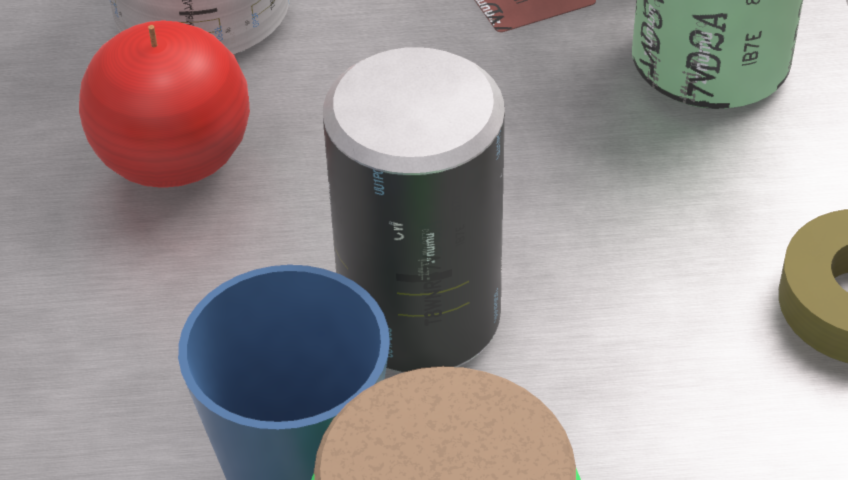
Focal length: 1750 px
Please compute the straight-line distance between the cup at (x=279, y=365) and the can at (x=420, y=199).
[a] 8.7 centimeters [b] 5.9 centimeters
Answer: a
Please compute the straight-line distance between the surface at (x=306, y=392) and the surface at (x=784, y=13).
[a] 17.6 centimeters [b] 27.4 centimeters
Answer: b
Please compute the straight-line distance between the surface at (x=438, y=342) and the surface at (x=214, y=106).
[a] 7.6 centimeters [b] 14.4 centimeters
Answer: b
Please compute the straight-line distance between the surface at (x=311, y=158) and the surface at (x=315, y=216).
[a] 5.6 centimeters [b] 2.3 centimeters [c] 3.6 centimeters
Answer: c
Please tell me the depth of the cup at (x=279, y=365) as seen from the camera.
[a] 65.5 centimeters [b] 34.5 centimeters
Answer: a
Seen from the camera, which is farther off, the can at (x=420, y=199) or the surface at (x=214, y=106)?
[a] the surface at (x=214, y=106) [b] the can at (x=420, y=199)
Answer: a
Tell me the distance from the viewpoint to the surface at (x=438, y=342).
[a] 187.3 centimeters [b] 68.2 centimeters [c] 95.6 centimeters [d] 133.8 centimeters
Answer: b
